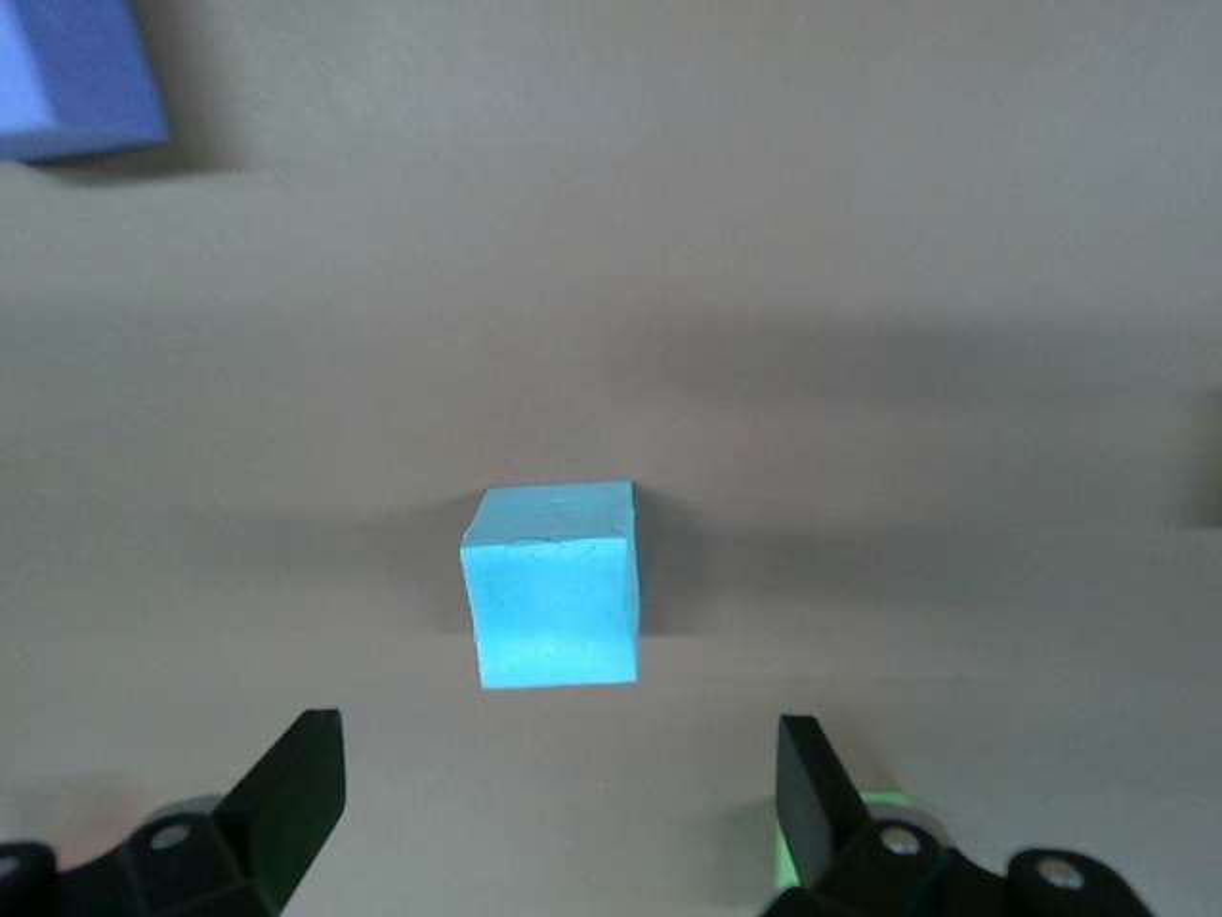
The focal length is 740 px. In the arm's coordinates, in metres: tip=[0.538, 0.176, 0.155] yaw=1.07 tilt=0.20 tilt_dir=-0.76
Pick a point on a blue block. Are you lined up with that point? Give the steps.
Blue block: at (548, 553)
Where the gripper would land: (598, 535)
Offset right in the image ≈ -0.017 m
Offset up in the image ≈ -0.004 m
Image right, in the arm's axes = (cos(yaw), sin(yaw)) = (cos(1.07), sin(1.07)) = (0.480, 0.877)
Image up, in the arm's axes = (-sin(yaw), cos(yaw)) = (-0.877, 0.480)
Move = offset right · image right + offset up · image up = -0.017 · (0.480, 0.877) + (-0.004) · (-0.877, 0.480) = (-0.005, -0.017) m
New position = tip + move = (0.538, 0.176) + (-0.005, -0.017) = (0.533, 0.159) m
Distance to move = √((-0.005)² + (-0.017)²) = 0.018 m
Lined up (within 0.02 m)? 0.018 < 0.02, so yes
